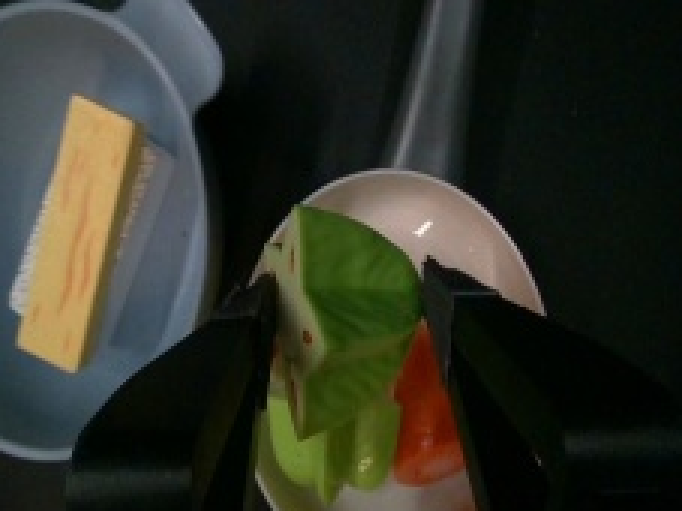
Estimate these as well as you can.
I need the blue bowl at x=31, y=109 at the small pale pan at x=485, y=244. Do I move it left or right in the picture?
=> Right.
To end up at the yellow block at x=73, y=229, should the small pale pan at x=485, y=244 be nudged left or right?
=> Left.
The direction from the small pale pan at x=485, y=244 to the blue bowl at x=31, y=109 in the image: down or up?
=> Up.
Is the yellow block at x=73, y=229 narrow enough to go between the gripper's fingers at their full opening of 7 centimeters?
=> Yes.
In this photo, which way must the blue bowl at x=31, y=109 travel vertically to reach the yellow block at x=73, y=229: up or down?
=> Down.
